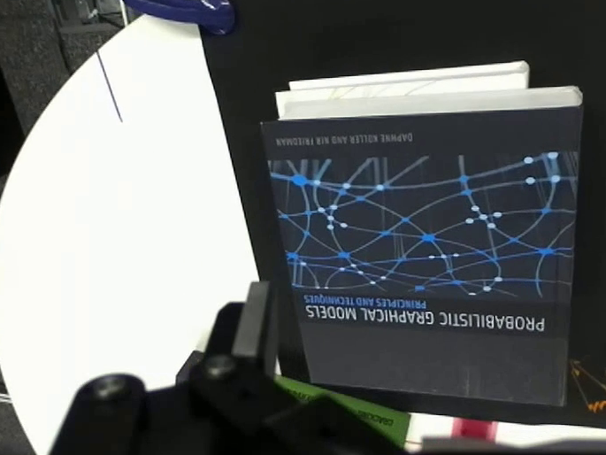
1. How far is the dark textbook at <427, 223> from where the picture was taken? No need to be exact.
Somewhere near 17 in.
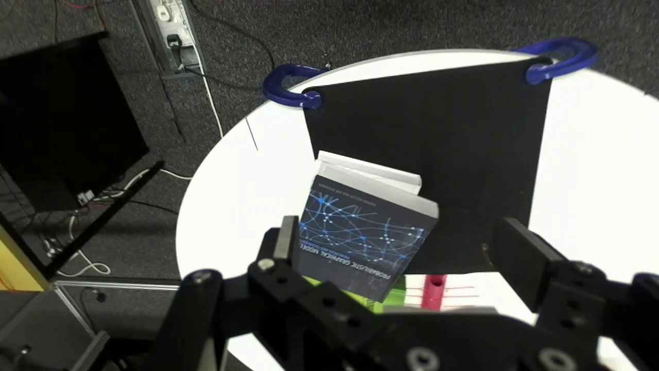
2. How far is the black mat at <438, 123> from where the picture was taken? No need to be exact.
Somewhere near 22 in.
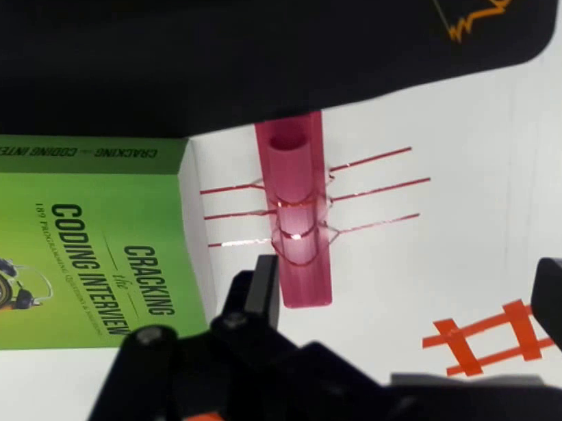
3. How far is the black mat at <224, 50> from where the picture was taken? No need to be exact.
Somewhere near 11 in.
